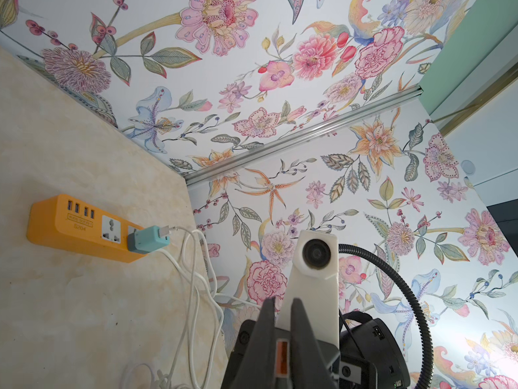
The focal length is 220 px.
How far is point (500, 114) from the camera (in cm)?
169.1
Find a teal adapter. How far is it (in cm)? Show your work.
Pixel: (148, 239)
Opposite edges: (146, 228), (151, 252)
Span in pixels = √((151 - 146)² + (252 - 228)²) = 25 px
Actual span ≈ 3.8 cm
Depth = focal length · actual span / span in pixels = 220 · 3.8 / 25 = 33.4 cm
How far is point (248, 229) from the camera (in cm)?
78.7
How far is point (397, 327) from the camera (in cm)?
68.7
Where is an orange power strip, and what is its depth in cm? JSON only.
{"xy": [82, 233], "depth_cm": 27.2}
